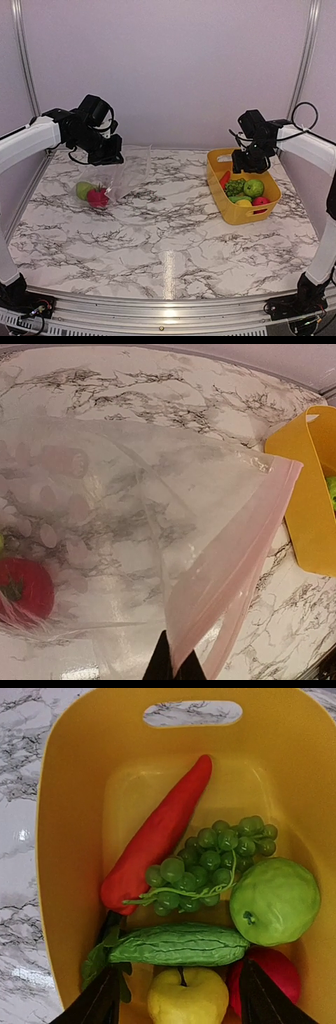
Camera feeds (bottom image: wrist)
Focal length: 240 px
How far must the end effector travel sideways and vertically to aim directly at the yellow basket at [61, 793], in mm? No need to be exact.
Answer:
Move the gripper 78 mm to the left and 59 mm up.
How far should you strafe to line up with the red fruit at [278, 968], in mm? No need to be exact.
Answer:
92 mm to the right, roughly.
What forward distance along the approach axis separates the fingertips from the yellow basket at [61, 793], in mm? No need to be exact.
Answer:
Around 92 mm to go.
